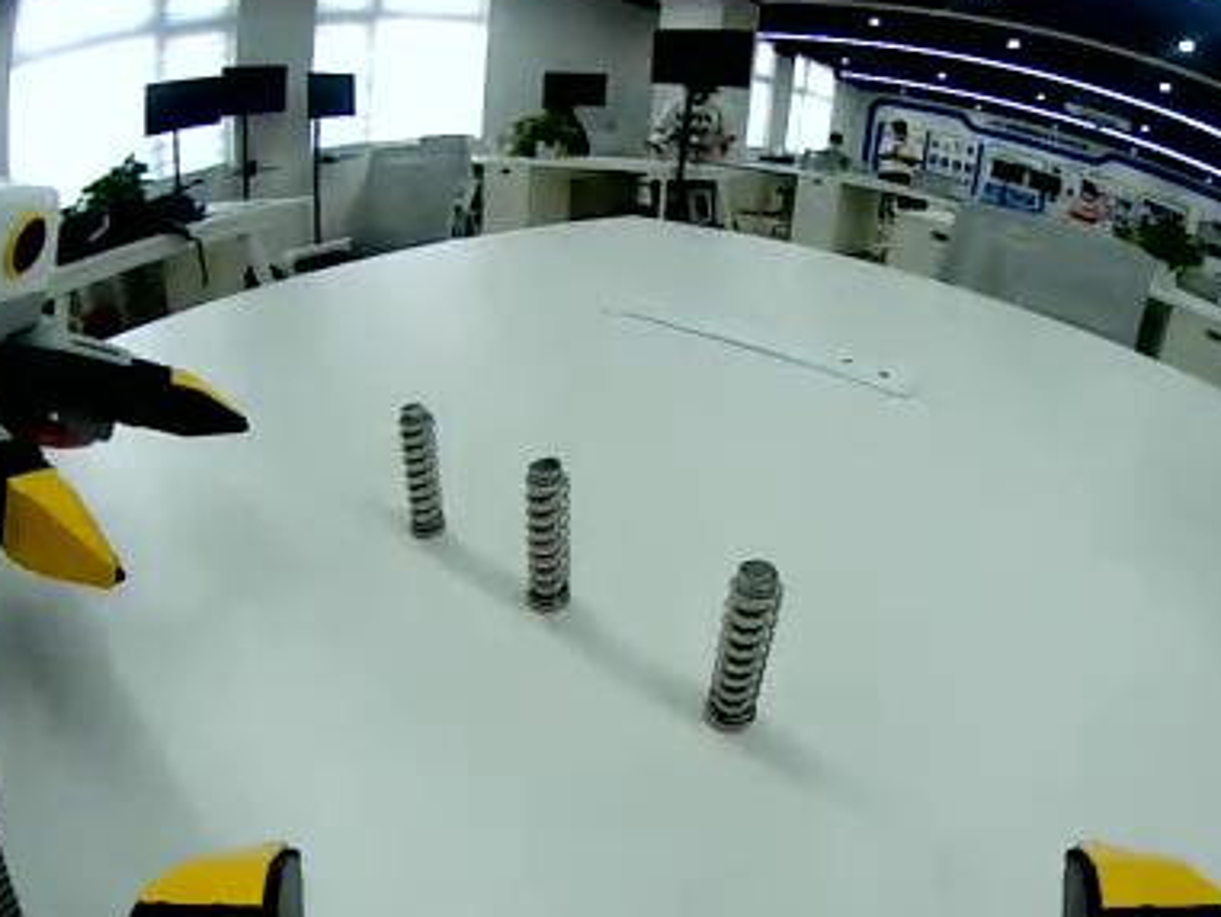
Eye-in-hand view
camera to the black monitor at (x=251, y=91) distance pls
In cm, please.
300.0
